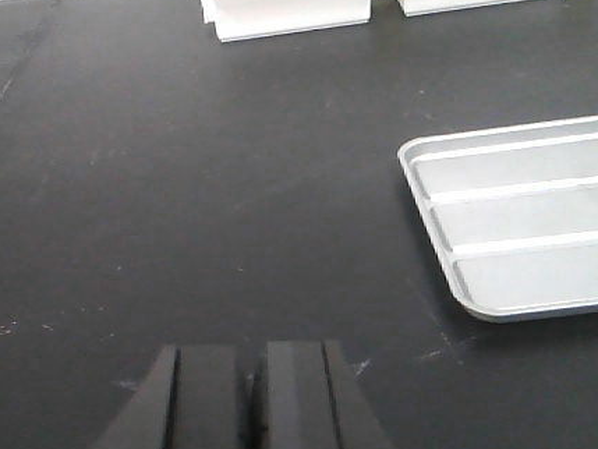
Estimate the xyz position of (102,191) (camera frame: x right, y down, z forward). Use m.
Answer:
(-0.121, -0.020, 0.418)

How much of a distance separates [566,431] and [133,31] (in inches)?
20.59

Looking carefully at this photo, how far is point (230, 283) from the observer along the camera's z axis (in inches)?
13.41

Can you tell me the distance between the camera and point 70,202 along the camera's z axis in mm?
411

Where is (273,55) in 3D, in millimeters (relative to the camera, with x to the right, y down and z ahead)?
(-20, -138, 560)

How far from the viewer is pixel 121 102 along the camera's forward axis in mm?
518

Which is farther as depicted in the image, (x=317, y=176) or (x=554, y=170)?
(x=317, y=176)

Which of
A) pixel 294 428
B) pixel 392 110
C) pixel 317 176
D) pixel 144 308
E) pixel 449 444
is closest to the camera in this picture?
pixel 294 428

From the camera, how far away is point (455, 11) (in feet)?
1.918

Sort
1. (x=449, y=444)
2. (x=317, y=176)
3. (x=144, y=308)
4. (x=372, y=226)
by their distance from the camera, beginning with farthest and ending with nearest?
(x=317, y=176) > (x=372, y=226) > (x=144, y=308) > (x=449, y=444)

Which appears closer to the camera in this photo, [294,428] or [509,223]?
[294,428]

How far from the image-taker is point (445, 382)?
0.283 meters

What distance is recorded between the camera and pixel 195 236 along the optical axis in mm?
374

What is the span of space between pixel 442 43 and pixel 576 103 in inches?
5.13

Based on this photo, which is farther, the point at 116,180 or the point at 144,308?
the point at 116,180

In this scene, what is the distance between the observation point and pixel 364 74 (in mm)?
512

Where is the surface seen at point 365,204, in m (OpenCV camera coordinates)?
(0.037, -0.011, 0.384)

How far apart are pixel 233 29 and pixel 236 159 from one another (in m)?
0.190

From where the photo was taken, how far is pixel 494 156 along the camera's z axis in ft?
1.297

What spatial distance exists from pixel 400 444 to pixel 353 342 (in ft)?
0.172

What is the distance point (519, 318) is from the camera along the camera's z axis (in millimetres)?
298

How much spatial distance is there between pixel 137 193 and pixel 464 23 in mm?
313

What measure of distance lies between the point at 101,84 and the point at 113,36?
10.6 cm
